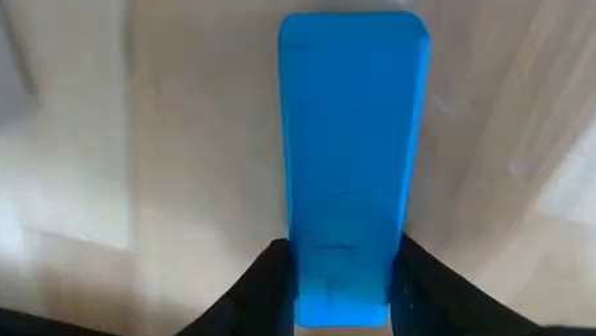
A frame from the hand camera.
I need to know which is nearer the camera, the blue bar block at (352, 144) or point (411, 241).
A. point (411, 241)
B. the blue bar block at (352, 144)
B
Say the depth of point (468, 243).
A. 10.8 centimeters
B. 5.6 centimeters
A
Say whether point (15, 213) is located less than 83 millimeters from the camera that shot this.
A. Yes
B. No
B
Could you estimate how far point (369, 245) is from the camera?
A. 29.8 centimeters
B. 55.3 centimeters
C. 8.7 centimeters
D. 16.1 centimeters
C
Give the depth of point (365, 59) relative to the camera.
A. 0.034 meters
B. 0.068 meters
B
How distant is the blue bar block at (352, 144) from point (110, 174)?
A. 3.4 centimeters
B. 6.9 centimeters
B
